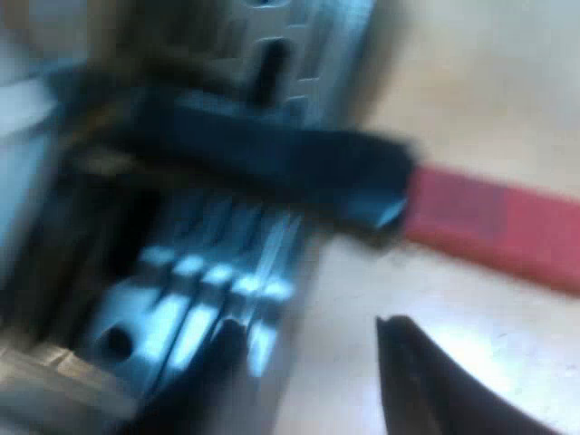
If you measured straight from pixel (352, 290) to pixel (287, 412) with a ruler, what would you get?
Roughly 78 millimeters.

What distance is pixel (511, 212) from the camera at?
Maybe 127 millimeters.

please estimate depth for pixel (287, 412)
Depth: 305 millimeters.

